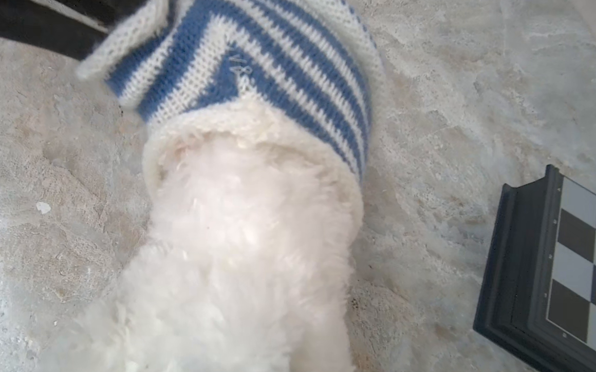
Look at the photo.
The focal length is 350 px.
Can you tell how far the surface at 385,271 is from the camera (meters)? around 0.271 meters
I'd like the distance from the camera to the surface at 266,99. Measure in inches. around 4.4 inches
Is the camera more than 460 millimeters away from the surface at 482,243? no
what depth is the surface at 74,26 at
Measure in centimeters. around 10.2 centimeters
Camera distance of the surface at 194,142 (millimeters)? around 107 millimeters
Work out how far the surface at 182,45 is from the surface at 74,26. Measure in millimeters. around 36 millimeters
